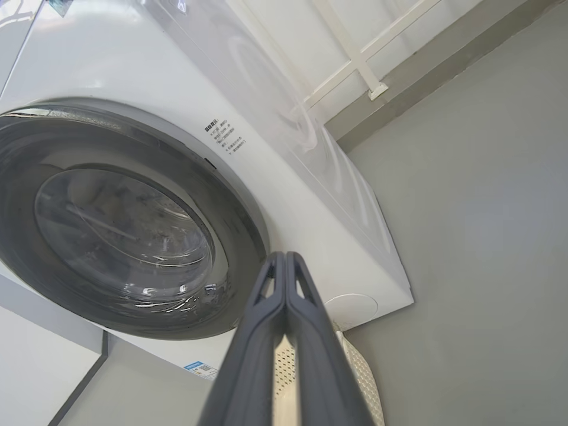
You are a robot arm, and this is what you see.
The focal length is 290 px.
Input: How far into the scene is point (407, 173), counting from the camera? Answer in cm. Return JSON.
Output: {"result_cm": 85.4}
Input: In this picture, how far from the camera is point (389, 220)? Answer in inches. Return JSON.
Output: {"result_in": 30.6}
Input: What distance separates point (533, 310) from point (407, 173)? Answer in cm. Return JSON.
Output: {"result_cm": 50.0}
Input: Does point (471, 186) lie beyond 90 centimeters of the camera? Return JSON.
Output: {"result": false}
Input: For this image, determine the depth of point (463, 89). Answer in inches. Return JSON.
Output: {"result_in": 36.8}
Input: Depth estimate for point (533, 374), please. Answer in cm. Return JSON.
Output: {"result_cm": 37.9}
